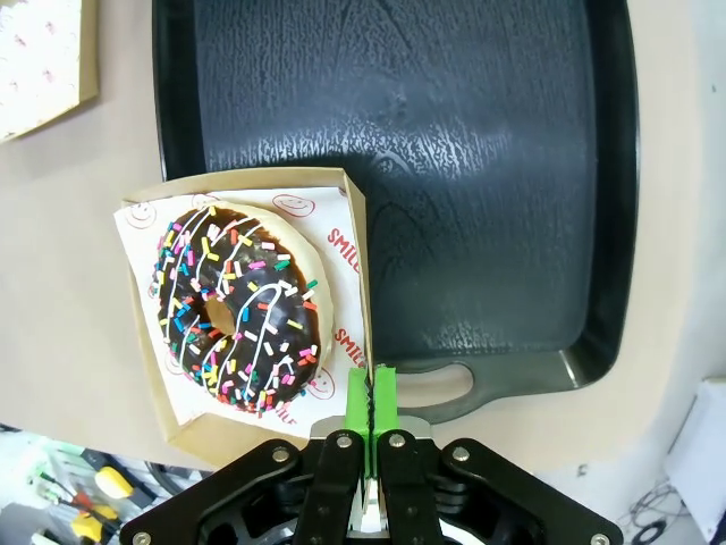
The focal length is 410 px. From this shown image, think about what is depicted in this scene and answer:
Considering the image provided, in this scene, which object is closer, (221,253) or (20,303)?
(221,253)

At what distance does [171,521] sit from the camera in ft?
0.24

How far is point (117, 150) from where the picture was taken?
0.825 ft

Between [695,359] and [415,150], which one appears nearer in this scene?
[415,150]

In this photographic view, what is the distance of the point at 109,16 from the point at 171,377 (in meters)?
0.26

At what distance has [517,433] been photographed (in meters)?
0.30

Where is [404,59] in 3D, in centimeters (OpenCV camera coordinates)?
(2.3, -13.0, 21.6)

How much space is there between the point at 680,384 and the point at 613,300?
1.52 meters

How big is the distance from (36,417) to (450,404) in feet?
1.52

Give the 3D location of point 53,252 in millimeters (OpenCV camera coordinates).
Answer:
(-267, -25, 283)

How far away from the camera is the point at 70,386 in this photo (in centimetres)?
33.3

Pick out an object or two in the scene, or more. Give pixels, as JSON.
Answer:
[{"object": "dark purple sprinkled donut", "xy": [237, 307]}, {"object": "paper-lined box", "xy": [353, 221]}]

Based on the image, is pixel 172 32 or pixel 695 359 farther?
pixel 695 359

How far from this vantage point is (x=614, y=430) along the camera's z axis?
0.985 ft

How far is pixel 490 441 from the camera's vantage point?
0.31 metres

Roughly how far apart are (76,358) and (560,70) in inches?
17.88

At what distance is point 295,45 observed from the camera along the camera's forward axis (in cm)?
21.6

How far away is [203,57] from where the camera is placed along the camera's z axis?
222 mm
